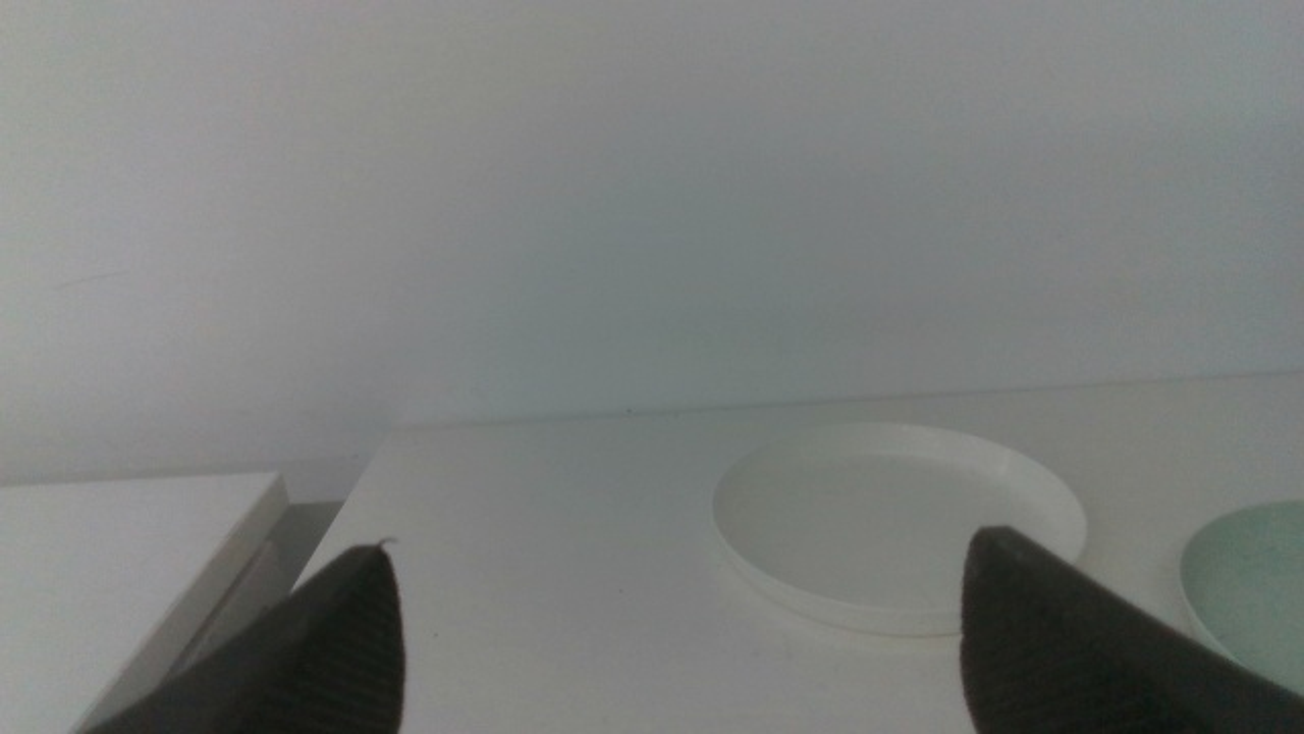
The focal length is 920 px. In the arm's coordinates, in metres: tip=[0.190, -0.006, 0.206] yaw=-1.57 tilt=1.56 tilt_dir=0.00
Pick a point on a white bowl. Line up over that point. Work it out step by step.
White bowl: pixel (858, 502)
Spot straight below the gripper: below the image
Error right in the image ≈ 0.100 m
Error up in the image ≈ 0.343 m
Image right, in the arm's axes = (cos(yaw), sin(yaw)) = (cos(-1.57), sin(-1.57)) = (0.001, -1.000)
Image up, in the arm's axes = (-sin(yaw), cos(yaw)) = (1.000, 0.001)
Move = error right · image right + error up · image up = 0.100 · (0.001, -1.000) + 0.343 · (1.000, 0.001) = (0.343, -0.100) m
New position = tip + move = (0.190, -0.006) + (0.343, -0.100) = (0.533, -0.106) m
Distance to move = √(0.343² + (-0.100)²) = 0.357 m
Lined up before moving (within 0.02 m)? 0.357 ≥ 0.02, so no
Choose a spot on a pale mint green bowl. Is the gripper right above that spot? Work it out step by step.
Pale mint green bowl: pixel (1243, 557)
Spot straight below the gripper: below the image
Error right in the image ≈ 0.264 m
Error up in the image ≈ 0.265 m
Image right, in the arm's axes = (cos(yaw), sin(yaw)) = (cos(-1.57), sin(-1.57)) = (0.001, -1.000)
Image up, in the arm's axes = (-sin(yaw), cos(yaw)) = (1.000, 0.001)
Move = error right · image right + error up · image up = 0.264 · (0.001, -1.000) + 0.265 · (1.000, 0.001) = (0.265, -0.264) m
New position = tip + move = (0.190, -0.006) + (0.265, -0.264) = (0.455, -0.270) m
Distance to move = √(0.265² + (-0.264)²) = 0.374 m
Lined up (within 0.02 m)? 0.374 ≥ 0.02, so no
